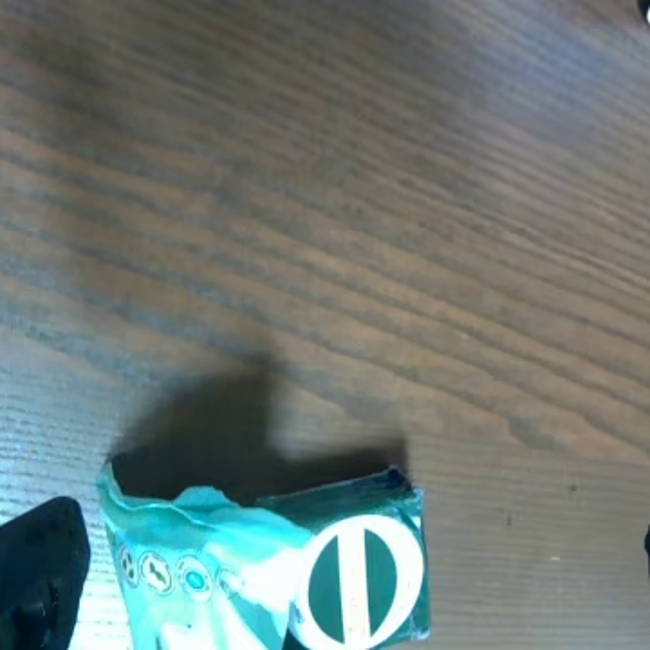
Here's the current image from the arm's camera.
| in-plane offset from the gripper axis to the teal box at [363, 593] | right by 1 mm and down by 110 mm |
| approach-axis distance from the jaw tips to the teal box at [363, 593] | 79 mm |
